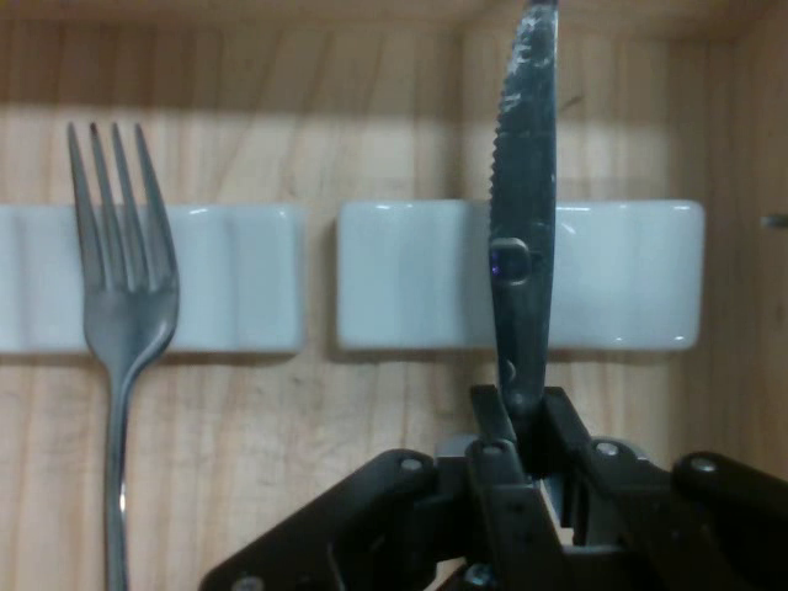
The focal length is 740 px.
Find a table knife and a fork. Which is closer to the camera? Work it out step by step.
Table knife: at (523, 235), depth ≈ 17.8 cm
Fork: at (121, 297), depth ≈ 21.4 cm
Comparison: 17.8 < 21.4
Closer to the camera: table knife
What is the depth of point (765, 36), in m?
0.224
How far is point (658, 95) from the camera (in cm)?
23.6
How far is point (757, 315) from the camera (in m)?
0.226
